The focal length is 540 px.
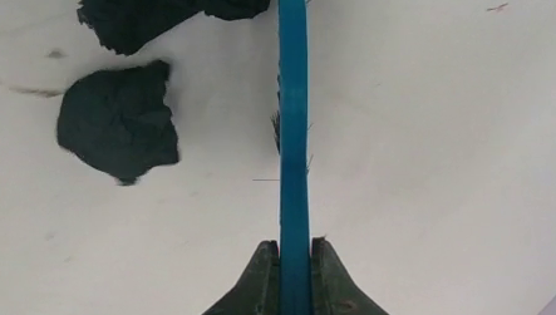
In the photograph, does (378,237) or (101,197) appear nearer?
(101,197)

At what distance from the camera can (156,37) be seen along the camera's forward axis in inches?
8.32

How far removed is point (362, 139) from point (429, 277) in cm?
15.1

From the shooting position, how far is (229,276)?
302mm

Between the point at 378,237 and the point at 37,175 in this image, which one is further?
the point at 378,237

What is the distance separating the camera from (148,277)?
0.280 metres

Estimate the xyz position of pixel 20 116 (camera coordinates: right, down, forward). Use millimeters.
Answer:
(-98, -16, 211)

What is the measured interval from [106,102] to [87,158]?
0.092 ft

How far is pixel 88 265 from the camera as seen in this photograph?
26.1cm

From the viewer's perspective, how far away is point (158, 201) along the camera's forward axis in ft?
0.842

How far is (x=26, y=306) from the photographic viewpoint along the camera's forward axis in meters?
0.261

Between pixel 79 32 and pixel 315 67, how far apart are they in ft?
0.331

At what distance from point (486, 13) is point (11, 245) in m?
0.249

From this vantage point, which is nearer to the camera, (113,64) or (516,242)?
(113,64)

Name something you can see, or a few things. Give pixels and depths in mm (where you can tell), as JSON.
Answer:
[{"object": "paper scraps", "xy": [118, 121], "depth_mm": 215}, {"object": "brush", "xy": [293, 136]}]

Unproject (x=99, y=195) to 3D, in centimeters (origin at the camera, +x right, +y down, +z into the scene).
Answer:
(-7.9, 1.7, 24.3)

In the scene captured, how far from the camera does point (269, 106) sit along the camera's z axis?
251 millimetres

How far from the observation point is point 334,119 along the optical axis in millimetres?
271
